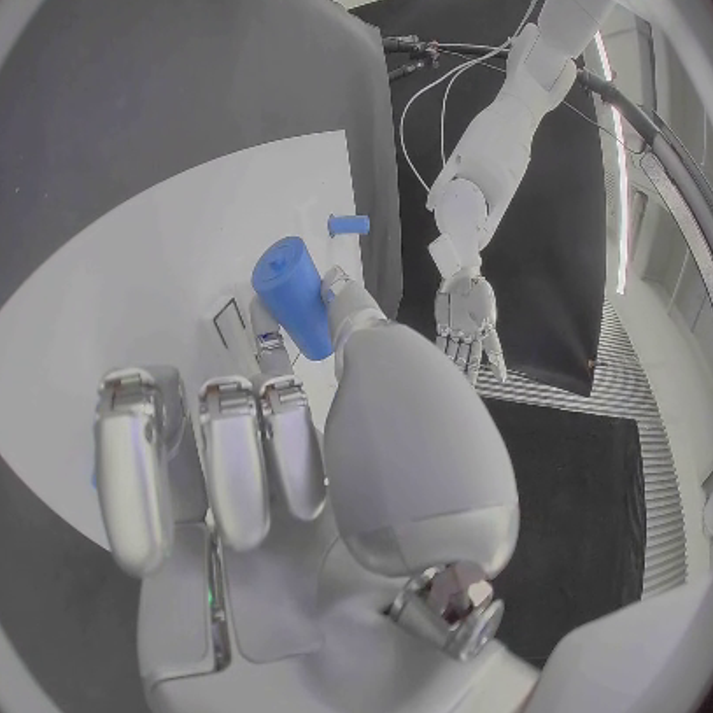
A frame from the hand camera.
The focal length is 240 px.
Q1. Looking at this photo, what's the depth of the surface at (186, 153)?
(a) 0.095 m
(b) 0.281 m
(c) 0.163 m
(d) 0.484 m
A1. (a)

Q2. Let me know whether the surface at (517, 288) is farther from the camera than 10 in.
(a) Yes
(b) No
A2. (a)

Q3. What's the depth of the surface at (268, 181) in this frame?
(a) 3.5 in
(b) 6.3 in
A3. (b)

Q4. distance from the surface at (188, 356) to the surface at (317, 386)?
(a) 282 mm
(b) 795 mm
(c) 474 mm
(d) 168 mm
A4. (d)

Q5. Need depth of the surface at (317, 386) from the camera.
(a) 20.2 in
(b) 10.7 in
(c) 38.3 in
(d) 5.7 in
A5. (b)

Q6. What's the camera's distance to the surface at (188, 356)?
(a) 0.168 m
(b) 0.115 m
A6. (b)

